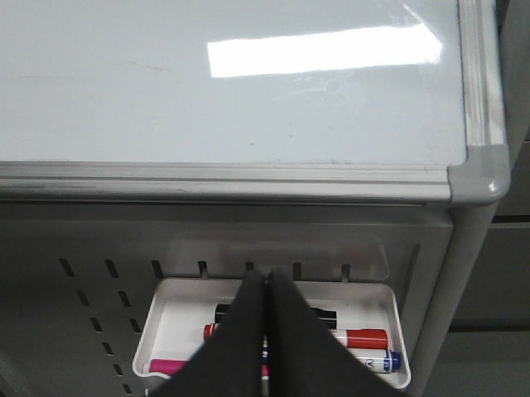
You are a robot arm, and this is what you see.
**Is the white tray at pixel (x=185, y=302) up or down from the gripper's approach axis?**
The gripper should go down.

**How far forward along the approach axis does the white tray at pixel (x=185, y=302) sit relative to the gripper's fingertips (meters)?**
0.196 m or so.

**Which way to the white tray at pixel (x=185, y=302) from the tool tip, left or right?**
Left.

